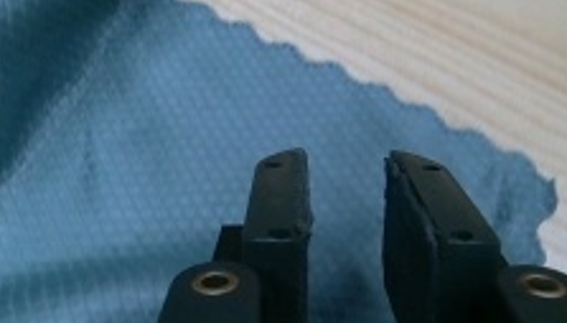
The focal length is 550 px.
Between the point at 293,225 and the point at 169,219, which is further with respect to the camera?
the point at 169,219

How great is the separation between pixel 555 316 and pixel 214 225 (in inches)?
2.68

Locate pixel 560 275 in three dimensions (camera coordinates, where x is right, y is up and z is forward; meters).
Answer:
(0.037, -0.015, 0.072)

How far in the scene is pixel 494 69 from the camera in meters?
0.151

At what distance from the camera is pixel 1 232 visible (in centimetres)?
11.3

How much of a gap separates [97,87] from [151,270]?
0.177 feet

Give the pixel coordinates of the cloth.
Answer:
(19, 153)

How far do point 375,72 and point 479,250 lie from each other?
0.086 m

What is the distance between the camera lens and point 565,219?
0.437ft

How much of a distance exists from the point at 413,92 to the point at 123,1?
3.24 inches

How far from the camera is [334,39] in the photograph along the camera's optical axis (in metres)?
0.154

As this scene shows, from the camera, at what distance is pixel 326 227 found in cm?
11.6

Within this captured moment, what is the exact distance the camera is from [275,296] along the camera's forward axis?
7.5 cm

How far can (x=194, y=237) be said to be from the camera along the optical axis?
0.112 metres

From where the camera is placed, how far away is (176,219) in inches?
4.47

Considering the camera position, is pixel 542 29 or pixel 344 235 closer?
pixel 344 235

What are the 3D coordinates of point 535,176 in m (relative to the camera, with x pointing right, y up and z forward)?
(0.064, -0.004, 0.137)

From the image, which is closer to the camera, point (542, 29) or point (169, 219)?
point (169, 219)
